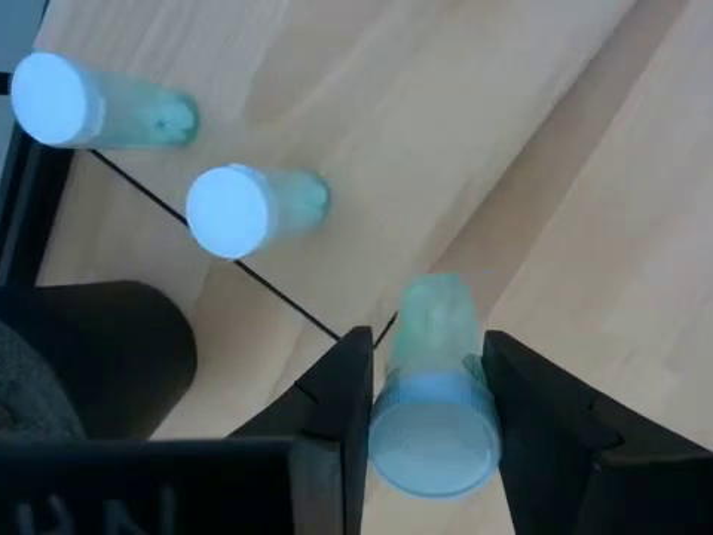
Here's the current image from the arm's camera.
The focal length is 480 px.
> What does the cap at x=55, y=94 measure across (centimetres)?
2.6
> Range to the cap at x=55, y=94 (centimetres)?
13.9
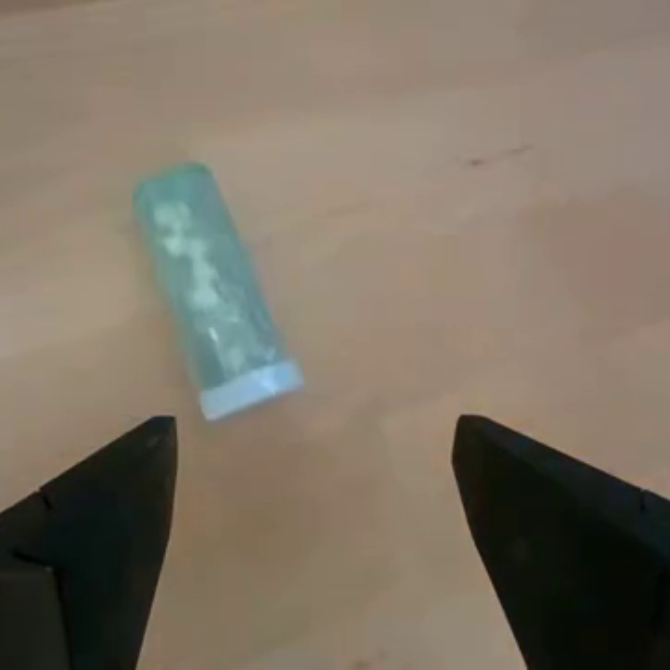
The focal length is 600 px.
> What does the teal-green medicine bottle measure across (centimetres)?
2.4
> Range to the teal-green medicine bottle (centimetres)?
15.1
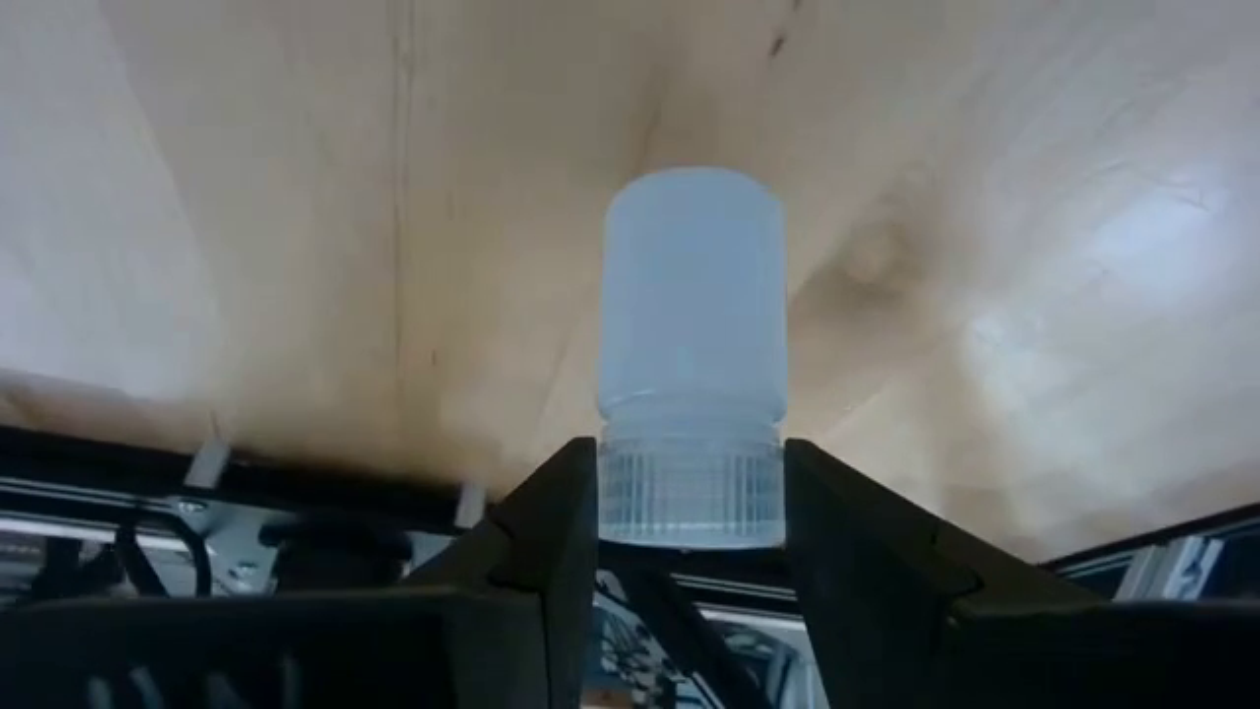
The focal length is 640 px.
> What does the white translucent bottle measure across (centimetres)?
3.2
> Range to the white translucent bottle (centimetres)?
10.4
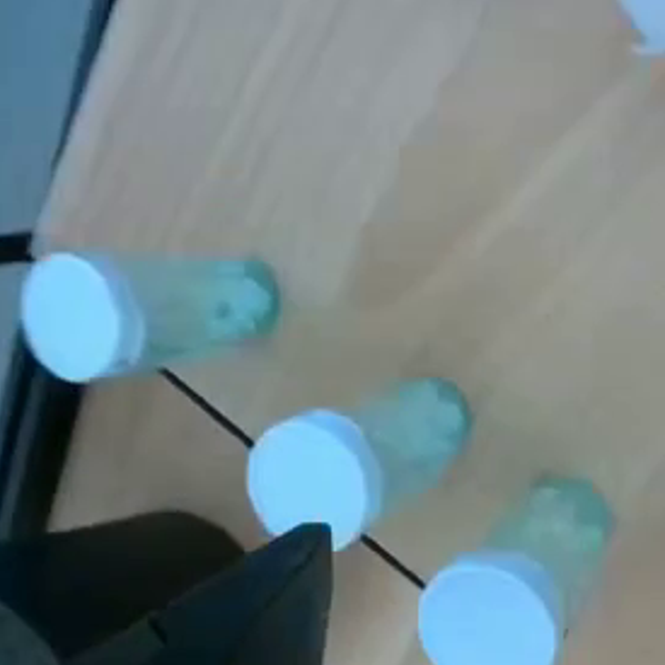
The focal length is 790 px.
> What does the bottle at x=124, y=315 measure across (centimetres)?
2.4
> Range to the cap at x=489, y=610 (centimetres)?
13.8
